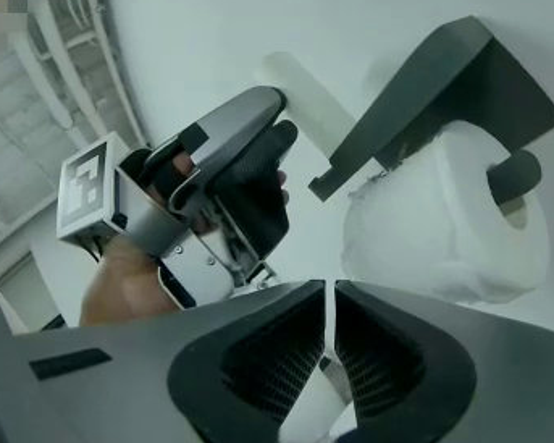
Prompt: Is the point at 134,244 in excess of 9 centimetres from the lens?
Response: yes

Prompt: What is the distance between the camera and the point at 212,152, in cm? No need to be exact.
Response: 15

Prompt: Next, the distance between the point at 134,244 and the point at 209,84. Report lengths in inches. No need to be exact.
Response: 16

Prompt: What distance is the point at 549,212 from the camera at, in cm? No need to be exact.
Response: 12

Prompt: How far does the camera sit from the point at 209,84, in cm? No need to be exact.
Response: 44

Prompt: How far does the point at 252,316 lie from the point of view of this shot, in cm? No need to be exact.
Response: 9

